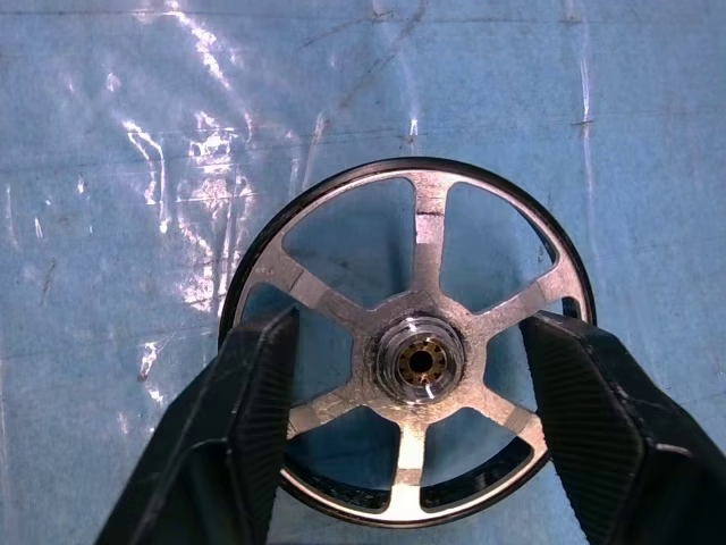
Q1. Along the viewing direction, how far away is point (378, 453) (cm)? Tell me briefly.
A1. 11.2 centimetres from the camera.

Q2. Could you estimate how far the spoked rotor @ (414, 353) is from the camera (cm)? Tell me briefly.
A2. Approximately 9.5 centimetres.

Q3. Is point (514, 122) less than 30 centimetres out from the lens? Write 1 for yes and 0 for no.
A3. 1

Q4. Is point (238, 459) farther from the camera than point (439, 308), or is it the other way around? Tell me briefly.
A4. Probably point (439, 308).

